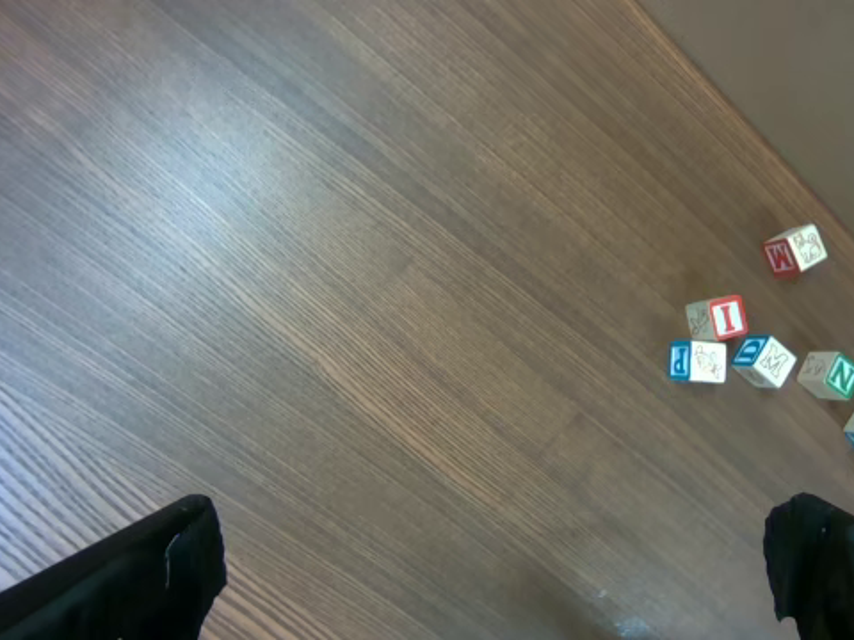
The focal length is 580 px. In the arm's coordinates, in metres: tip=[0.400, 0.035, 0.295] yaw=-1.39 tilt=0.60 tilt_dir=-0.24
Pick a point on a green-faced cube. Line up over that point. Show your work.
Green-faced cube: pixel (829, 376)
Where the gripper would land: (381, 407)
Gap right in the image ≈ 0.349 m
Gap up in the image ≈ 0.025 m
Image right, in the arm's axes = (cos(yaw), sin(yaw)) = (cos(-1.39), sin(-1.39)) = (0.180, -0.984)
Image up, in the arm's axes = (-sin(yaw), cos(yaw)) = (0.984, 0.180)
Move = gap right * image right + gap up * image up = 0.349 * (0.180, -0.984) + 0.025 * (0.984, 0.180) = (0.087, -0.339) m
New position = tip + move = (0.400, 0.035) + (0.087, -0.339) = (0.487, -0.304) m
Distance to move = sqrt(0.087^2 + (-0.339)^2) = 0.350 m
Lined up to begin with (within 0.02 m)? 0.350 >= 0.02, so no
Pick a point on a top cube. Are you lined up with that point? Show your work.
Top cube: pixel (794, 249)
Where the gripper would land: (381, 407)
Gap right in the image ≈ 0.317 m
Gap up in the image ≈ 0.125 m
Image right, in the arm's axes = (cos(yaw), sin(yaw)) = (cos(-1.39), sin(-1.39)) = (0.180, -0.984)
Image up, in the arm's axes = (-sin(yaw), cos(yaw)) = (0.984, 0.180)
Move = gap right * image right + gap up * image up = 0.317 * (0.180, -0.984) + 0.125 * (0.984, 0.180) = (0.180, -0.289) m
New position = tip + move = (0.400, 0.035) + (0.180, -0.289) = (0.580, -0.254) m
Distance to move = sqrt(0.180^2 + (-0.289)^2) = 0.340 m
Lined up (within 0.02 m)? 0.340 >= 0.02, so no
